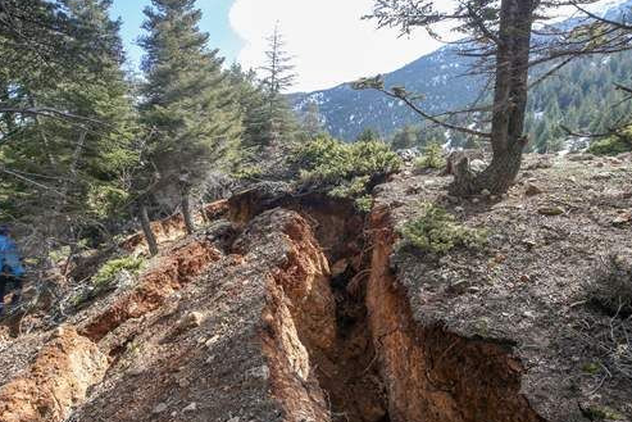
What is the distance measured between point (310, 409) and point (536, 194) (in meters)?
4.63

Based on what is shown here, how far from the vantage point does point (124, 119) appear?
31.3ft

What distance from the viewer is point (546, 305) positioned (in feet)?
10.8

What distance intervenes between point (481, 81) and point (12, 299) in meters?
11.7

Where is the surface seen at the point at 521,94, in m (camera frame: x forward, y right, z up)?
(5.28, 2.92, 1.66)

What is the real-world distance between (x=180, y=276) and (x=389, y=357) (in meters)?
3.92

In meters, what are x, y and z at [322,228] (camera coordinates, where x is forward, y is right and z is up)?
(8.13, 0.13, -0.42)

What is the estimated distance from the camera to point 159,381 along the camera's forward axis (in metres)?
3.48

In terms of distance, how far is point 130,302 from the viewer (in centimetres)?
541

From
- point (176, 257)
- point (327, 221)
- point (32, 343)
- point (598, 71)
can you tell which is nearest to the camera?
point (32, 343)

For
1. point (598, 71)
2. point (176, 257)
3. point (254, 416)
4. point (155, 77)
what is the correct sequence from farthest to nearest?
point (598, 71), point (155, 77), point (176, 257), point (254, 416)

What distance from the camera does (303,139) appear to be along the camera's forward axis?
84.7ft

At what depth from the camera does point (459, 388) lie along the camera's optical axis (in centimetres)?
332

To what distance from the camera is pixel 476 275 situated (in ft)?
13.1

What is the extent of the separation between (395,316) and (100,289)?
5322mm

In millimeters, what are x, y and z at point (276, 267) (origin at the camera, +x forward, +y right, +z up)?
(5246, -608, -855)

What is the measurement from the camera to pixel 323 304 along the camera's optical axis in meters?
5.91

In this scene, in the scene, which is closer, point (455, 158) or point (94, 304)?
point (94, 304)

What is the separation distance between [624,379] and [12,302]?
1159cm

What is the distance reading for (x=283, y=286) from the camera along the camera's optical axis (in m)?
5.17

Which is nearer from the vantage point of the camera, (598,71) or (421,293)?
(421,293)

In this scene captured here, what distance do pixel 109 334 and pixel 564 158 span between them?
900 centimetres

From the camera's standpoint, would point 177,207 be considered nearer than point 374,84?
No
